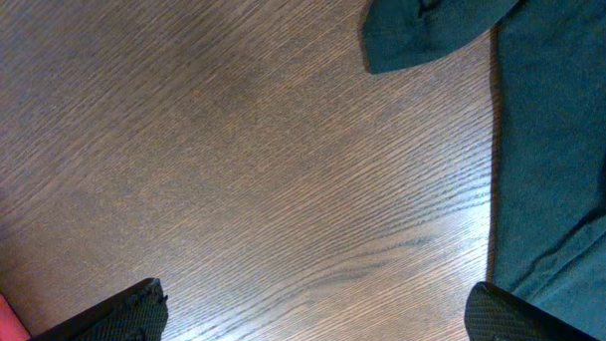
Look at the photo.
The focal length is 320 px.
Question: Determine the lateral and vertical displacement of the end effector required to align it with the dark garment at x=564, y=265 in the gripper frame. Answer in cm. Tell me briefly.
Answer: Shift 16.7 centimeters right and 7.2 centimeters down.

